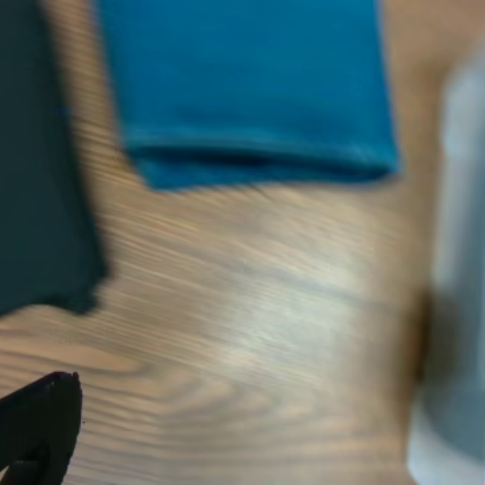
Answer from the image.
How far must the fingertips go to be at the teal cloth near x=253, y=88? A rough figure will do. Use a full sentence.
The teal cloth near x=253, y=88 is located 26 cm from the end effector's fingertips.
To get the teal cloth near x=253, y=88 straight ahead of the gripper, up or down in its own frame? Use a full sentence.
For pointing at the teal cloth near x=253, y=88, the required vertical shift in gripper coordinates is up.
